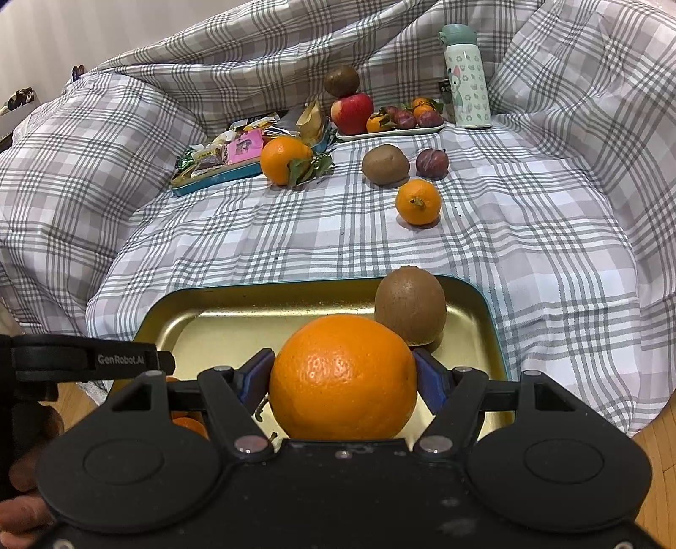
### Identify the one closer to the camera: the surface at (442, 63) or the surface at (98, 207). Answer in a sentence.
Between the surface at (442, 63) and the surface at (98, 207), the one that comes first in depth is the surface at (98, 207).

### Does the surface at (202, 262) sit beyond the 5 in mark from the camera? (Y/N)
Y

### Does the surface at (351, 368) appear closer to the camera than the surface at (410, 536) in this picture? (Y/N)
N

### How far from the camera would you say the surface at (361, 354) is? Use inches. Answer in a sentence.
The z-distance from the camera to the surface at (361, 354) is 4.3 in.

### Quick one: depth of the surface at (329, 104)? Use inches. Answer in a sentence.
Measured from the camera, the surface at (329, 104) is 22.1 in away.

